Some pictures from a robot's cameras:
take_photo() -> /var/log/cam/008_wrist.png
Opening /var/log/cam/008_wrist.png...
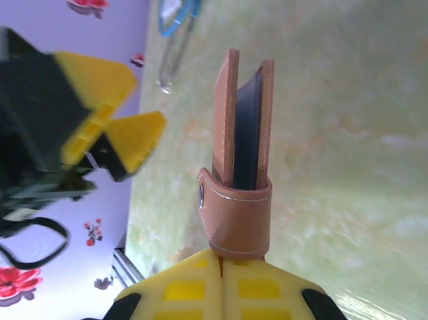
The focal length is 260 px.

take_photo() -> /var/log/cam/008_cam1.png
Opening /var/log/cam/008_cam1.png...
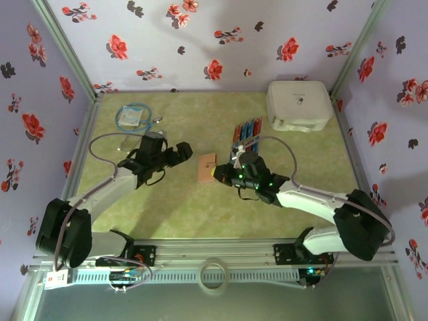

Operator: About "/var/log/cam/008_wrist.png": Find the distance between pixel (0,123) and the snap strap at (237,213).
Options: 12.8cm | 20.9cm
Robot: 12.8cm
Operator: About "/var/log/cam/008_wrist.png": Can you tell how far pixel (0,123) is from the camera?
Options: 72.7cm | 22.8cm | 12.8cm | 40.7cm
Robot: 12.8cm
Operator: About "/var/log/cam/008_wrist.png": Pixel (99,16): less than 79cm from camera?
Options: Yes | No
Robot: Yes
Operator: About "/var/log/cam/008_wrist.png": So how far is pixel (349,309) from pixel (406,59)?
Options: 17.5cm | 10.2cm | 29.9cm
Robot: 17.5cm
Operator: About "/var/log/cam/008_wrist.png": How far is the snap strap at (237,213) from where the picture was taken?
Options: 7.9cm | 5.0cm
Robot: 7.9cm
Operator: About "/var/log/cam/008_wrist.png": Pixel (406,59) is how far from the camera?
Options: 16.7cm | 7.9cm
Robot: 16.7cm
